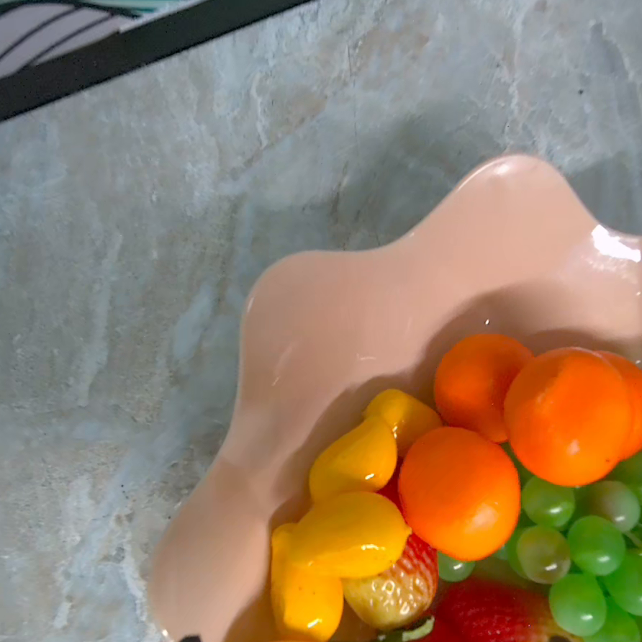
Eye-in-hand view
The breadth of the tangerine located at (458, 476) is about 0.04 meters.
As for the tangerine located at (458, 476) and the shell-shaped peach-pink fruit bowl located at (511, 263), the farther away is the shell-shaped peach-pink fruit bowl.
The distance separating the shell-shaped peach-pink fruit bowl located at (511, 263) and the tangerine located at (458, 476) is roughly 0.08 meters.
